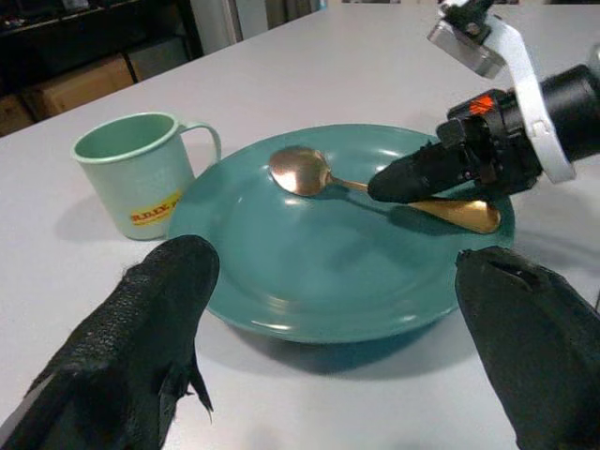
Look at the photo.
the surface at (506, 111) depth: 193 millimetres
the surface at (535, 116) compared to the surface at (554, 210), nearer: The surface at (535, 116)
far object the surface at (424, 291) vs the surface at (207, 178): The surface at (207, 178)
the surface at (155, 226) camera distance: 295 millimetres
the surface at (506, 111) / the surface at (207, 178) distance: 211 millimetres
